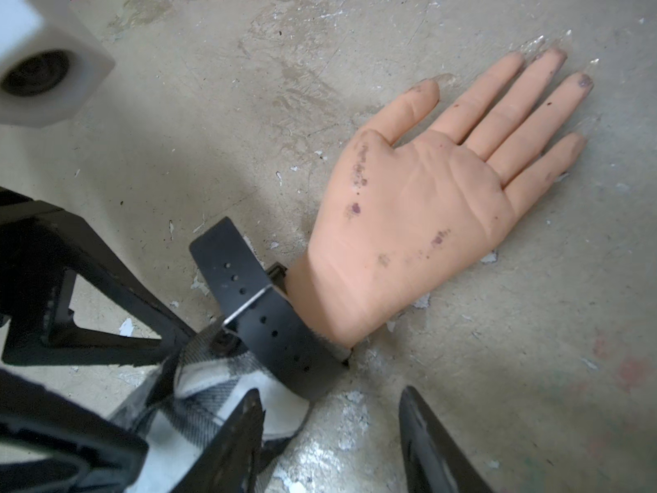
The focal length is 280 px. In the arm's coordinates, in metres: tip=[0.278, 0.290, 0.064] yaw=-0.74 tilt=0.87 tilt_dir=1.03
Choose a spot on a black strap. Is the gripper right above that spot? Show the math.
Black strap: pixel (287, 348)
Spot straight below the gripper: (353, 391)
Offset right in the picture ≈ -0.016 m
Offset up in the picture ≈ 0.017 m
Picture right, in the arm's axes = (cos(yaw), sin(yaw)) = (cos(-0.74), sin(-0.74)) = (0.738, -0.674)
Picture up, in the arm's axes = (-sin(yaw), cos(yaw)) = (0.674, 0.738)
Move = offset right · picture right + offset up · picture up = -0.016 · (0.738, -0.674) + 0.017 · (0.674, 0.738) = (0.000, 0.023) m
Goal = tip + move = (0.278, 0.290) + (0.000, 0.023) = (0.278, 0.313) m
Length of the move = √(0.000² + 0.023²) = 0.023 m
Lined up (within 0.02 m)? 0.023 ≥ 0.02, so no
